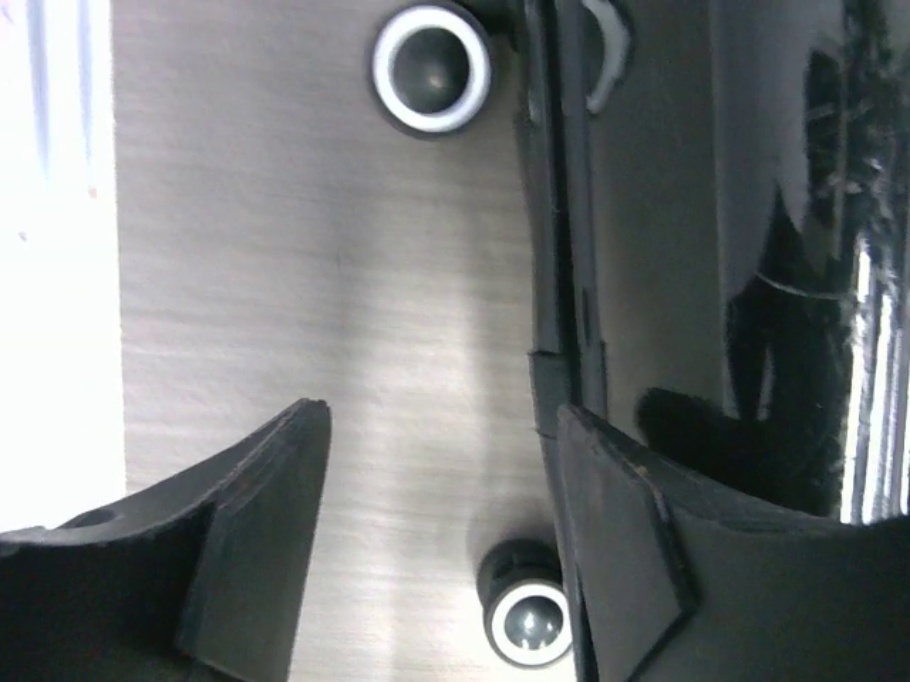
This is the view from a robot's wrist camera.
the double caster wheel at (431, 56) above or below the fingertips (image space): above
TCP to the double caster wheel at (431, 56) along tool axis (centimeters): 18.8
